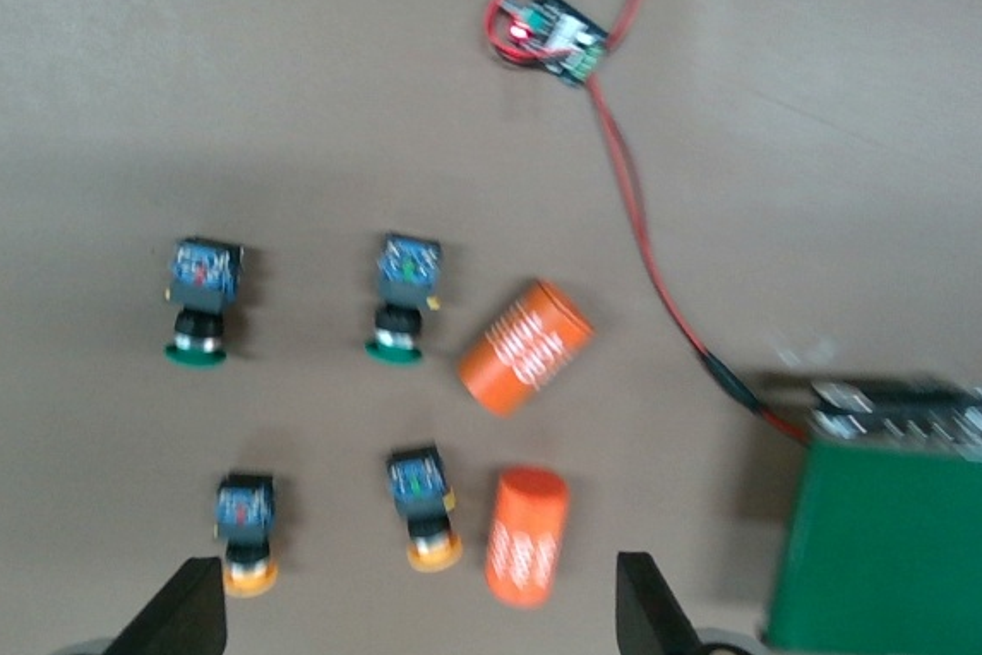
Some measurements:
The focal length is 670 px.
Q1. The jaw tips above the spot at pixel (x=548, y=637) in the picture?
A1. yes

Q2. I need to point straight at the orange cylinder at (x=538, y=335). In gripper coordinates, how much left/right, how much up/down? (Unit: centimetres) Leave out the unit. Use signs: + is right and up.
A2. 5.3, 3.1

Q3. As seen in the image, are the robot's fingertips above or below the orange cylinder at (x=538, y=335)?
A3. below

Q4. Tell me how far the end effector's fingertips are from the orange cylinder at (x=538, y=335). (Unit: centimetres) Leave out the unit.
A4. 24.5

